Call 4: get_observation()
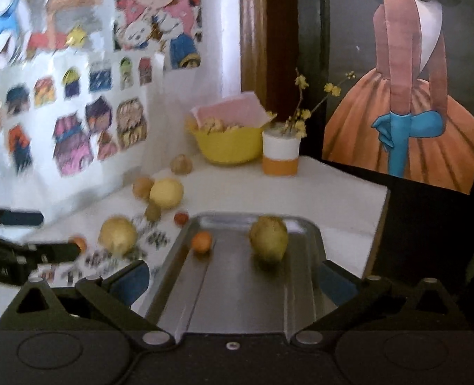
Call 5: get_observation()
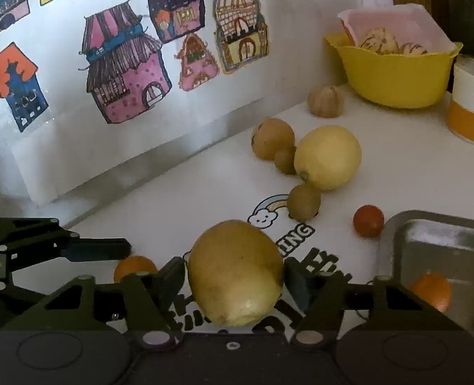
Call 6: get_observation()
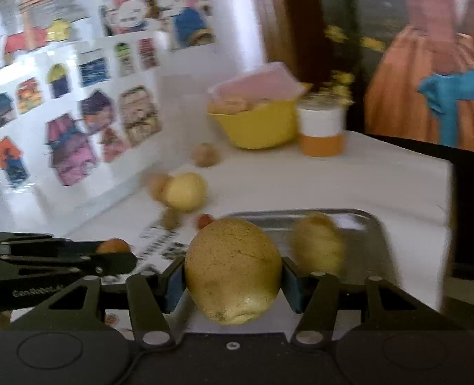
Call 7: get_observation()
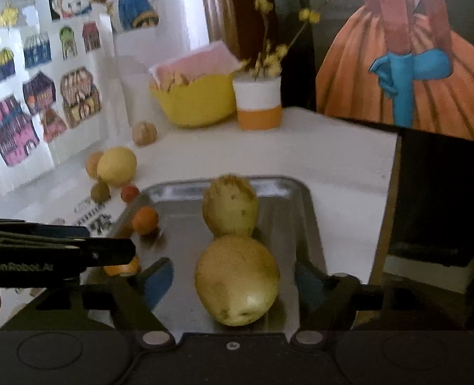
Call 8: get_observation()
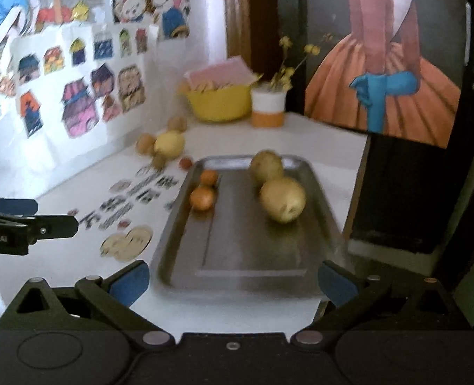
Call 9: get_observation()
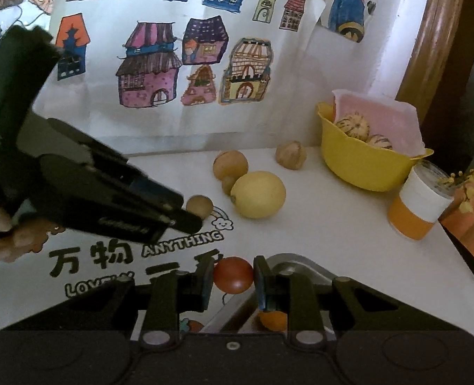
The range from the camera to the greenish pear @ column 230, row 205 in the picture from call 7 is 214 mm.
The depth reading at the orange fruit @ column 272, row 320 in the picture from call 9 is 187 mm.
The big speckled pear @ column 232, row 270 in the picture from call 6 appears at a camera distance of 112 mm.
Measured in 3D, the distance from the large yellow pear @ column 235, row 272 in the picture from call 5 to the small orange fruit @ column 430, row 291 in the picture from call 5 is 116 mm.
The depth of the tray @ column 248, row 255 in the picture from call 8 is 280 mm.
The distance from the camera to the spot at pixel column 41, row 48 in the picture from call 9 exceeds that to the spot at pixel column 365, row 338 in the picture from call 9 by 29 mm.
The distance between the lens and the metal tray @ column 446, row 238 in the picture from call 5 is 153 mm.
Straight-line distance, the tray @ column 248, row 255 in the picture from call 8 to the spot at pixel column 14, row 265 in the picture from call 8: 327 mm.
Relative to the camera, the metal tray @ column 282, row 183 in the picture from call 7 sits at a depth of 287 mm.
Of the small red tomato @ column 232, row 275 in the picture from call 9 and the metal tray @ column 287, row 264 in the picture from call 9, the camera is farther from the metal tray.
